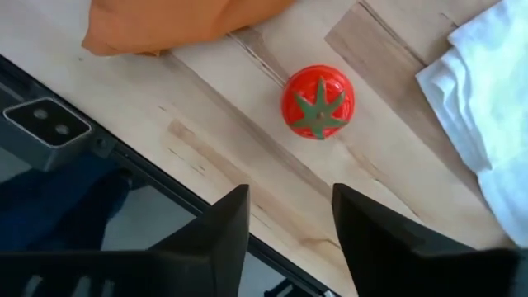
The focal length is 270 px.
> How far is the tomato at pixel (318, 96) laterally from where the fingertips are (meters)?
About 0.021m right.
> how far ahead of the gripper tips is the tomato at pixel (318, 96) along its axis
In meters, please.
0.084m more.
> vertical gripper-frame offset to the tomato at pixel (318, 96) (meters)?
0.026m up.
